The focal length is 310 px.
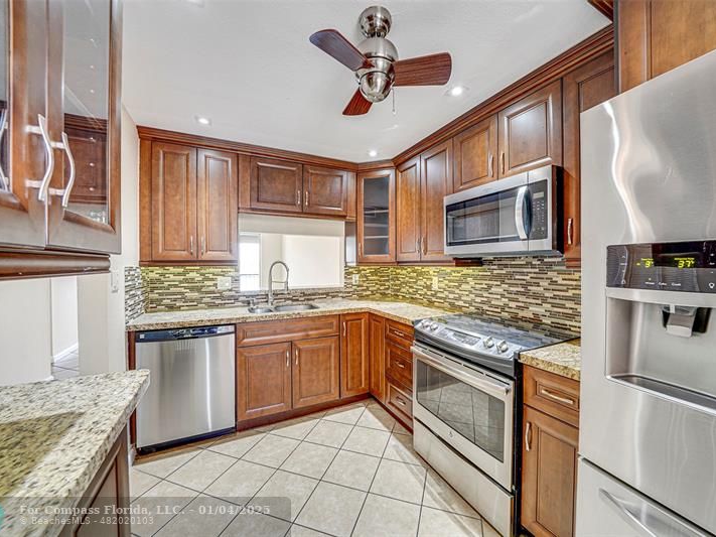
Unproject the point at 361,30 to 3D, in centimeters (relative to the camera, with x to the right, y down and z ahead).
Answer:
(2, -108, 139)

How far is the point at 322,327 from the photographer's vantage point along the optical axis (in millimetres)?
2745

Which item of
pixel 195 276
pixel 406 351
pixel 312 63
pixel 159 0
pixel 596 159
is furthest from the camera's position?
pixel 195 276

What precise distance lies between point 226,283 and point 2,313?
1.44 meters

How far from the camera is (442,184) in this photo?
2449mm

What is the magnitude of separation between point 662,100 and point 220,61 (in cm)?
191

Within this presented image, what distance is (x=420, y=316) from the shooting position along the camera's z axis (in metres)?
2.39

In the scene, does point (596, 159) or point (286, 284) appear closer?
point (596, 159)

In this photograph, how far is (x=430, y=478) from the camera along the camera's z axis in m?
1.93

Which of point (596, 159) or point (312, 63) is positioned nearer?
point (596, 159)

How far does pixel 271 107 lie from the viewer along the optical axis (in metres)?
2.12

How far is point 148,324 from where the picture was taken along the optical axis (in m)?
2.19

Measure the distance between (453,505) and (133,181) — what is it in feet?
9.95

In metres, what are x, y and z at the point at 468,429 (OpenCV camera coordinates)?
(0.63, 0.91, 1.71)

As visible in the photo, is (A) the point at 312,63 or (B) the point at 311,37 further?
(A) the point at 312,63

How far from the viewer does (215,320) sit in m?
2.36

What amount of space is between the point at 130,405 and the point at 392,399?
208cm

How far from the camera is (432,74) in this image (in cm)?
142

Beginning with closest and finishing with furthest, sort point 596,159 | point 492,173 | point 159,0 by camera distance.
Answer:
point 596,159 < point 159,0 < point 492,173

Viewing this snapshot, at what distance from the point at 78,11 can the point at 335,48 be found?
80 cm

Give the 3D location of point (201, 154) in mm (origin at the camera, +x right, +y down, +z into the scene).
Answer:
(-1324, -969, 2644)

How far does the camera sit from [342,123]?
2342mm

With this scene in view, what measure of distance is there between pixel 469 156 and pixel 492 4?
39.3 inches
